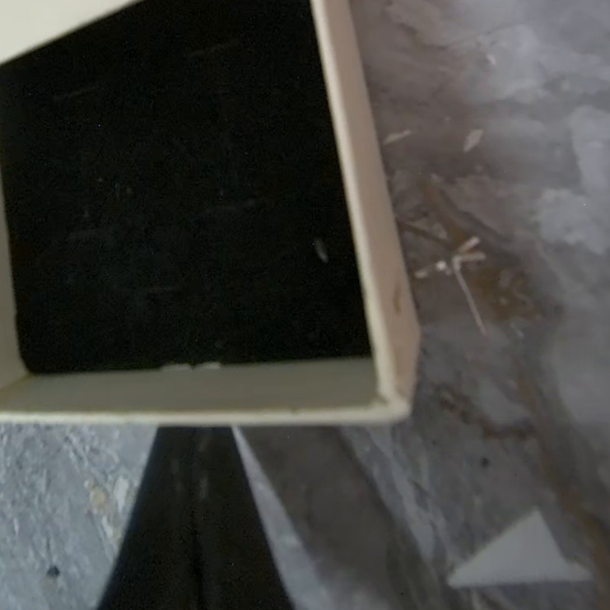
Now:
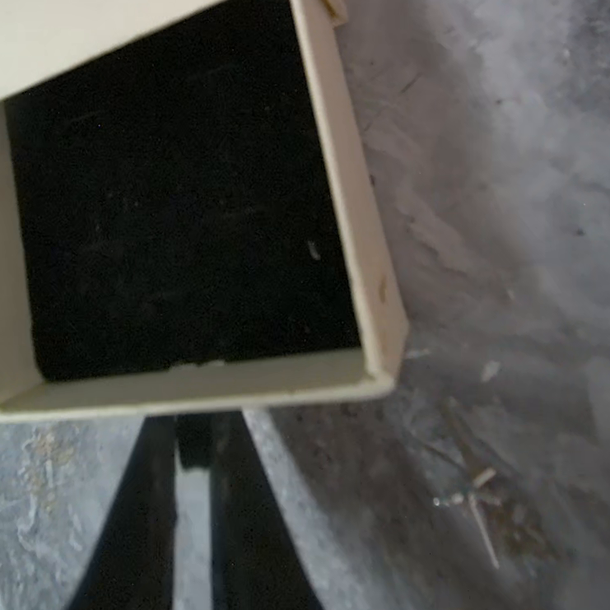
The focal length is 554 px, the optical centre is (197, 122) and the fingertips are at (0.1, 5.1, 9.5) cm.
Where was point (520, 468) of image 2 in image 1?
[505, 232]
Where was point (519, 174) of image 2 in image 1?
out of view
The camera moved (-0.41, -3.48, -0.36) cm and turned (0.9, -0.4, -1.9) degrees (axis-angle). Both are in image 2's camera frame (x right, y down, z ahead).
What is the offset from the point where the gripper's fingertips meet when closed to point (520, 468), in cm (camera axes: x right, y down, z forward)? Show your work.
Same point in image 1: (505, 232)
Lens distortion: small
Without the rotation = (505, 232) rotated by (-0.9, 0.4, 1.9) degrees = (507, 252)
Parallax in y = 252 − 468 = -216 px
Pixels from centre = 252 − 122 = 130 px
Depth = (focal length × move down − pixels from centre × move ahead) ÷ parallax = (554 × (-3.48) − 130 × (-0.36)) ÷ (-216) = (-1927.92 − (-46.8)) ÷ (-216) = -1881.12 ÷ (-216) = 8.7 cm
Right of the camera ≈ 5.1 cm
Down from the camera ≈ 5.1 cm
From the fingertips = (right, down, depth) − fingertips = (5.1, 5.1, 8.7) − (0.1, 5.1, 9.5) = (5.0, 0.0, -0.8) cm
If I closed now, would that point be between the fingertips? no
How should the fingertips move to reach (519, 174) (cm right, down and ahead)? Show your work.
Same point in image 1: out of view, so can't triangulate
Depth by eye ≈ 9.8 cm
Right of the camera = (x − centre x) × depth ÷ focal length = (519 − 197) × 9.8 ÷ 554 = 5.7 cm
Down from the camera = (y − centre y) × depth ÷ focal length = (174 − 122) × 9.8 ÷ 554 = 0.9 cm
From the fingertips = (right, down, depth) − fingertips = (5.7, 0.9, 9.8) − (0.1, 5.1, 9.5) = (5.6, -4.2, 0.3) cm
If I closed now, would that point be between the fingertips? no
